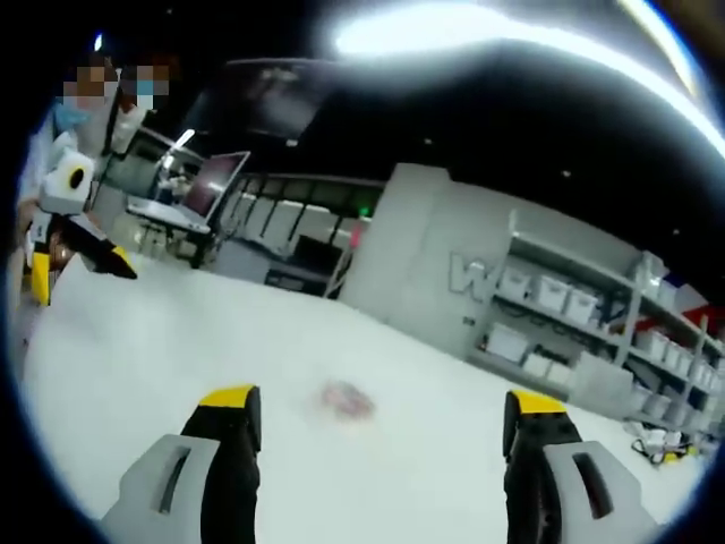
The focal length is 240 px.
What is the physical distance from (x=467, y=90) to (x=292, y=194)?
4.132 m

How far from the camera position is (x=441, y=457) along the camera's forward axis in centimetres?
25.0

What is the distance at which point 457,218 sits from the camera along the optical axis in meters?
2.816

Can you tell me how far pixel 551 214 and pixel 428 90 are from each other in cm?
204.8

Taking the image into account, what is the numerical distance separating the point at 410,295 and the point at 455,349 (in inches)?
32.98

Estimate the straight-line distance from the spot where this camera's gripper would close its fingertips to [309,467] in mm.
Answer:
146

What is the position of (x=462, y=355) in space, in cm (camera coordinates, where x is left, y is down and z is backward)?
(-95.6, 83.9, -250.5)

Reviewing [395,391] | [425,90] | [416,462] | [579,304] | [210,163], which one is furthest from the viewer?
[425,90]

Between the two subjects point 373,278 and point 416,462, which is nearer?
point 416,462

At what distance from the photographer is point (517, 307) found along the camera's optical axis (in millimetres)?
2355

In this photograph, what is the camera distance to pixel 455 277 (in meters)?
2.706

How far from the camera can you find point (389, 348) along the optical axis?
753 mm

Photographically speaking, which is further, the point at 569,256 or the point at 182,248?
the point at 182,248

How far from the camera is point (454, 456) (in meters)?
0.258

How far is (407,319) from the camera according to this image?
110.65 inches

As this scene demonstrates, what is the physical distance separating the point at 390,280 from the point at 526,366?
70.82 inches

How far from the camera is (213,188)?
558 millimetres

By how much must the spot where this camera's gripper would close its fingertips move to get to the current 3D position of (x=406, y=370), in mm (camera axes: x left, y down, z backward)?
(-62, 177, -467)

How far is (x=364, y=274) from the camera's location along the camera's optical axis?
9.802ft

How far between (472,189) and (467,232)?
62.6 cm

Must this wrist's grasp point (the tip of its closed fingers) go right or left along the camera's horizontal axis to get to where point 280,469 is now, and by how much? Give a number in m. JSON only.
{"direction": "left", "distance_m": 0.097}

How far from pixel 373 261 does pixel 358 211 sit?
142.2 cm

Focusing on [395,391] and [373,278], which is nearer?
[395,391]

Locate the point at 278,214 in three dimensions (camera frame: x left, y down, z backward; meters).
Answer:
(2.182, -1.448, -4.805)

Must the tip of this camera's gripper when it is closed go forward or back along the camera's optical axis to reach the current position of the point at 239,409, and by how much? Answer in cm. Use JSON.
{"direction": "back", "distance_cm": 5.3}

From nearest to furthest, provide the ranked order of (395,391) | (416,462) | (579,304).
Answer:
(416,462), (395,391), (579,304)

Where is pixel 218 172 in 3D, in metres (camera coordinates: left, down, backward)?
(0.510, -0.345, -0.584)
